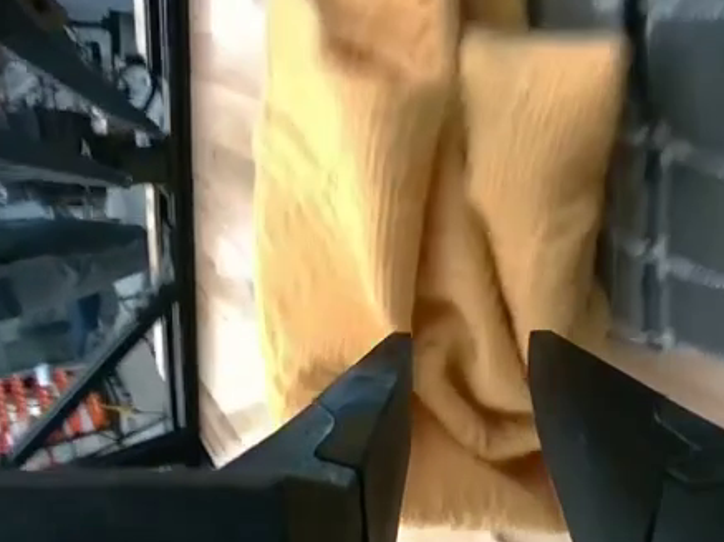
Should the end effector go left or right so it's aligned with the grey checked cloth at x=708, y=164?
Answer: Right
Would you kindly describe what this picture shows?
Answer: Two dark gripper fingers are above a crumpled yellow-orange cloth on a pale surface, with a dark grey checked fabric to the right and a dark frame with cluttered items behind it to the left.
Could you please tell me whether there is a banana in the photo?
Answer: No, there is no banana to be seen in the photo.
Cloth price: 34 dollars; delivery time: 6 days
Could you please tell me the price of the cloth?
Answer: The cloth is priced at 34 dollars.
